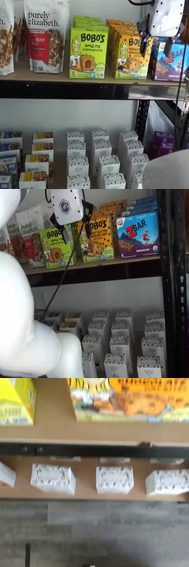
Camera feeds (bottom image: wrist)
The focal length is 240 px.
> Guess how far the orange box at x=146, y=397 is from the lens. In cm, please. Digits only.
24.3
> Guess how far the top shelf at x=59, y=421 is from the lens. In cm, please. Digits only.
31.4
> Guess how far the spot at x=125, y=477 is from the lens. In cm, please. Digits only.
76.5
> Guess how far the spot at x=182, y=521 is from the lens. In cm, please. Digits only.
97.7
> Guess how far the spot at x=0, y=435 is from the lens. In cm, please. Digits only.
31.3
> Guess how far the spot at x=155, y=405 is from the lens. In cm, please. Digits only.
25.7
